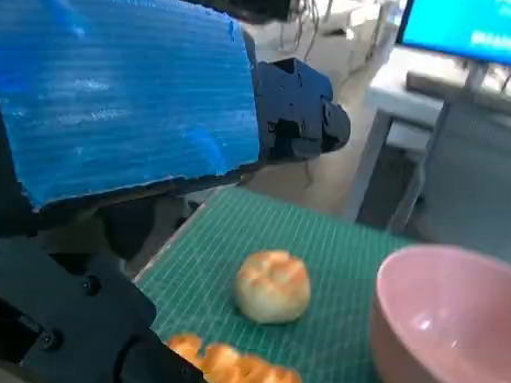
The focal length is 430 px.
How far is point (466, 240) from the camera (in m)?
1.166
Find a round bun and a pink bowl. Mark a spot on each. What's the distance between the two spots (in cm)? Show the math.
Round bun: pixel (273, 284), depth ≈ 39.4 cm
Pink bowl: pixel (488, 359), depth ≈ 40.3 cm
Offset across the image ≈ 21.5 cm
Depth offset = 40.3 - 39.4 = 0.9 cm
Straight-line distance = √(offset across the image² + depth offset²) = √(21.5² + 0.9²) = 21.5 cm
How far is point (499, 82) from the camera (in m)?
1.212
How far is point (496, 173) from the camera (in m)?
1.042
